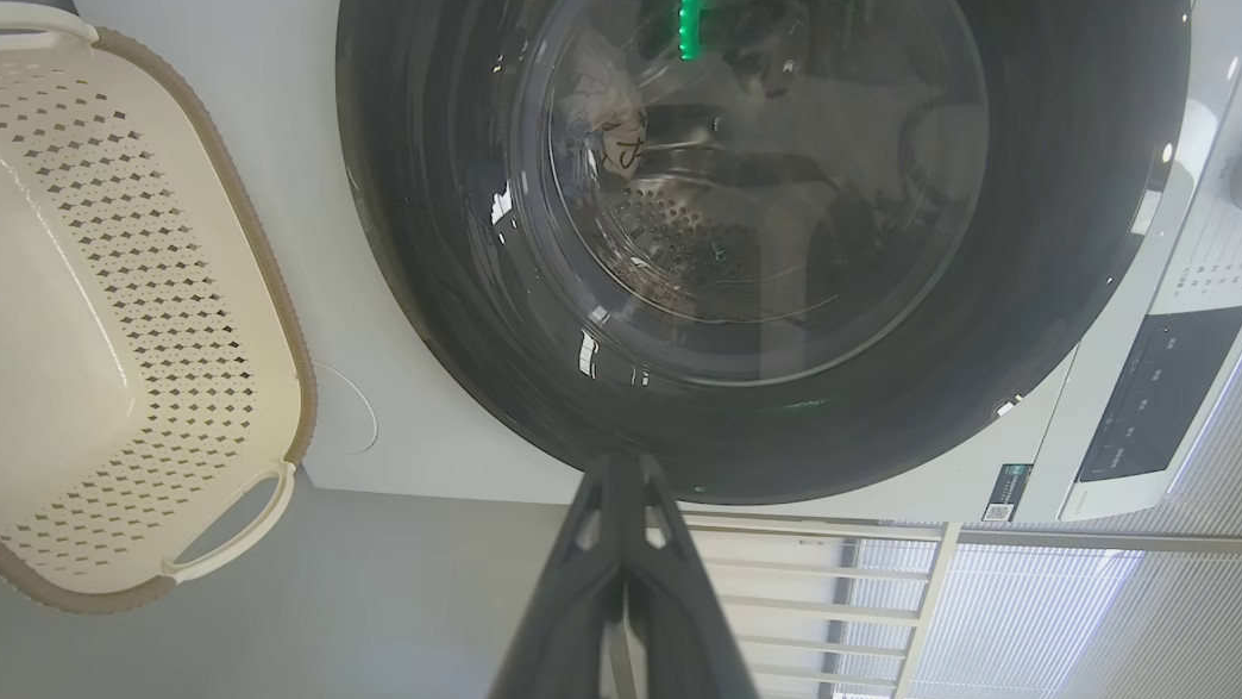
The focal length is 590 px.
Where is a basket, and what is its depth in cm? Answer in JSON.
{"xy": [98, 394], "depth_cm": 41.9}
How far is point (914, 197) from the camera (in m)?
0.36
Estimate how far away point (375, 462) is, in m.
0.54
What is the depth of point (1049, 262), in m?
0.34
